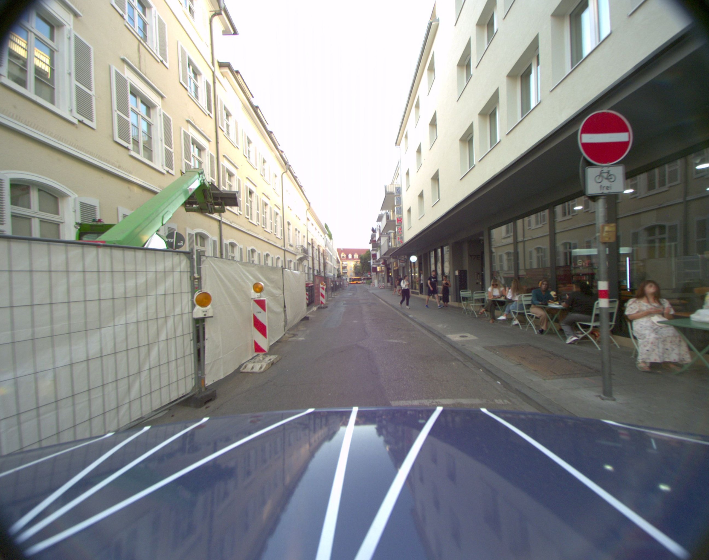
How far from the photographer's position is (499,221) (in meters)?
8.05

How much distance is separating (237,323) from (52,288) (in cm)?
238

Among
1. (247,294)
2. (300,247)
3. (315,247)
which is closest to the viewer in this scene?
(247,294)

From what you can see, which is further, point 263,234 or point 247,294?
point 263,234

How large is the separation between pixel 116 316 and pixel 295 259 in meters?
26.4

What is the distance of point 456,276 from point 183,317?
37.1ft

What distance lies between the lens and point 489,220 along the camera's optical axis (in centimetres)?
863

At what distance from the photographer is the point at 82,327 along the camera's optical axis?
2.20 meters

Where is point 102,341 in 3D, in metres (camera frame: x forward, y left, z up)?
(2.37, 2.41, -0.56)

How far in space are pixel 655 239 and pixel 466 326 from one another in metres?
7.84

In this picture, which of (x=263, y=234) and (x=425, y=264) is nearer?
(x=425, y=264)

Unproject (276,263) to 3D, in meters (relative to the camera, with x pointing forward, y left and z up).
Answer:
(21.60, 6.87, 1.68)

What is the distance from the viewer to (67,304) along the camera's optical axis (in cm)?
212

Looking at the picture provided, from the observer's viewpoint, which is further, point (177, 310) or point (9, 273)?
point (177, 310)

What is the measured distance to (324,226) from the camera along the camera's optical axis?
5233cm

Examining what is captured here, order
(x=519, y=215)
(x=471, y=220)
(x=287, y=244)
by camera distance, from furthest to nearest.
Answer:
1. (x=287, y=244)
2. (x=471, y=220)
3. (x=519, y=215)

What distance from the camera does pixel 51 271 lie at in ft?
6.62

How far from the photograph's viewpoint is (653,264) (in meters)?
9.39

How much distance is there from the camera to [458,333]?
275 inches

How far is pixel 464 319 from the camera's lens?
889 centimetres

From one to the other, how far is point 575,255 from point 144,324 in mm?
11570

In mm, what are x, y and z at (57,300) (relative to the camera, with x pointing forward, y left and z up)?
(2060, 2468, -142)

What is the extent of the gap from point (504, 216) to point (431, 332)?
4.31 metres
